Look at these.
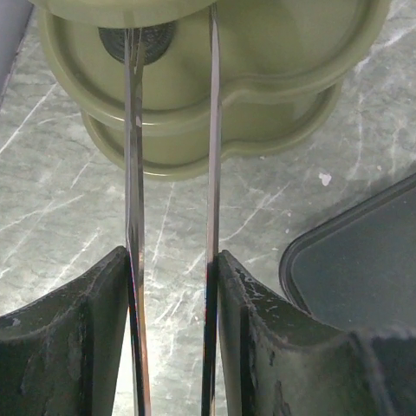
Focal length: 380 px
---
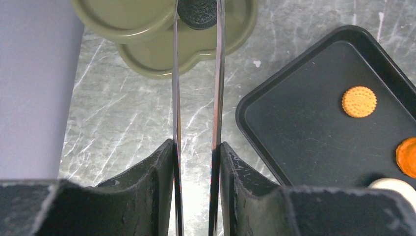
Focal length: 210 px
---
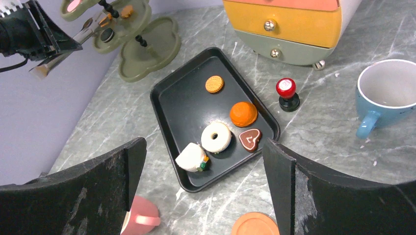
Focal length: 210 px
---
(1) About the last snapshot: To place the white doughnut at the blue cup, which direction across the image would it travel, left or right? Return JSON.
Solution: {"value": "right"}
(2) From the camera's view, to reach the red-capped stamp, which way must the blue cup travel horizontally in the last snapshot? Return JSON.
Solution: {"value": "left"}
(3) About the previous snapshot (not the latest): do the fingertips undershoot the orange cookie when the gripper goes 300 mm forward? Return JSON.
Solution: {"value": false}
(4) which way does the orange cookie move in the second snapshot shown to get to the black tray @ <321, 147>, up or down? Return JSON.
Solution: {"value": "down"}
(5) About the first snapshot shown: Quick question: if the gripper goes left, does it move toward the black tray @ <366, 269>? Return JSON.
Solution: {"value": false}
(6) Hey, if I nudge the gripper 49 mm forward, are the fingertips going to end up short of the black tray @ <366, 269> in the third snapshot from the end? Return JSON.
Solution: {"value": true}
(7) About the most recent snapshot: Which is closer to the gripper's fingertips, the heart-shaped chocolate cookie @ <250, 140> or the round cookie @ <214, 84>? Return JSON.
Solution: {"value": "heart-shaped chocolate cookie"}
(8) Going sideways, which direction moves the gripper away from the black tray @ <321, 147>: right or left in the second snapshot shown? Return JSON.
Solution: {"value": "left"}
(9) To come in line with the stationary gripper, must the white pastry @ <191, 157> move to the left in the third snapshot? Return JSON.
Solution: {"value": false}
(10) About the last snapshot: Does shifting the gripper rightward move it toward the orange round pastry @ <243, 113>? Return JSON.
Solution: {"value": true}
